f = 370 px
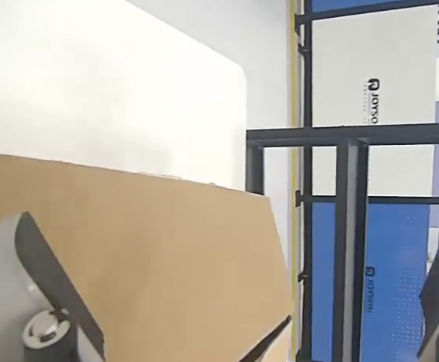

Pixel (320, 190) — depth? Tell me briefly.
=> From the lens, pixel (320, 190) is about 3.0 metres away.
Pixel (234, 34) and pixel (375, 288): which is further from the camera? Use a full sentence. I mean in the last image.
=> Depth comparison of pixel (234, 34) and pixel (375, 288): the farther is pixel (375, 288).
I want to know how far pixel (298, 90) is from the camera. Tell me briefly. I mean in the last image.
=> Pixel (298, 90) lies at roughly 3.0 metres from the camera.
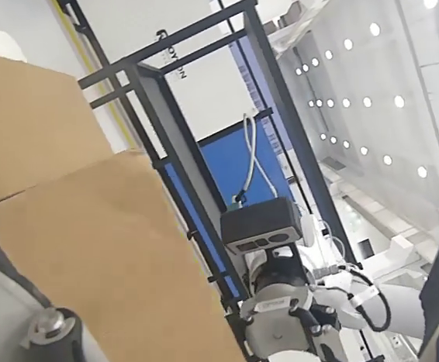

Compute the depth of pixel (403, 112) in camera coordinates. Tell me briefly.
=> The range from the camera to pixel (403, 112) is 6.0 metres.
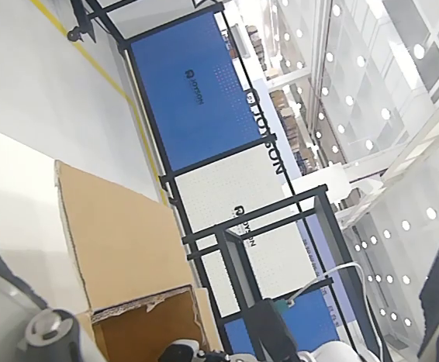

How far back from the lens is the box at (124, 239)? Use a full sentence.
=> From where the picture was taken, the box at (124, 239) is about 0.4 metres away.
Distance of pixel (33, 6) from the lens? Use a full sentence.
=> Relative to the camera, pixel (33, 6) sits at a depth of 2.5 metres.
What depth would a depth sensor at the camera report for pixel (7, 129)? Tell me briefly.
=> By my estimate, pixel (7, 129) is 1.7 metres from the camera.
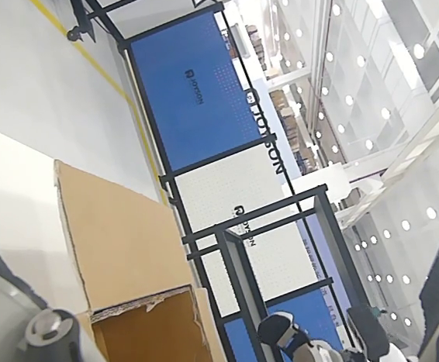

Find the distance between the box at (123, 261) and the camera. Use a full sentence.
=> From the viewpoint of this photo, the box at (123, 261) is 0.4 metres away.
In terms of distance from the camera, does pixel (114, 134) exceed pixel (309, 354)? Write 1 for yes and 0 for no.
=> 1
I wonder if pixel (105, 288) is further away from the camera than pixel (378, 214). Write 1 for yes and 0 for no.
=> 0
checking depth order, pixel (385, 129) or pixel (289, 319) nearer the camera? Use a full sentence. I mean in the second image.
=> Of the two, pixel (385, 129) and pixel (289, 319), the one nearest the camera is pixel (289, 319).
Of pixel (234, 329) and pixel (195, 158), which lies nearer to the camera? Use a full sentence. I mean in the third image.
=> Of pixel (234, 329) and pixel (195, 158), the lower depth value goes to pixel (234, 329).
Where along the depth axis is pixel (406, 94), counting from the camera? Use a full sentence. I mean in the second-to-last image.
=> Seen from the camera, pixel (406, 94) lies at a depth of 5.1 metres.
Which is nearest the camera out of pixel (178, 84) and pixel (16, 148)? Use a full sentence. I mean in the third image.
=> Looking at pixel (178, 84) and pixel (16, 148), what sits nearer the lens is pixel (16, 148).
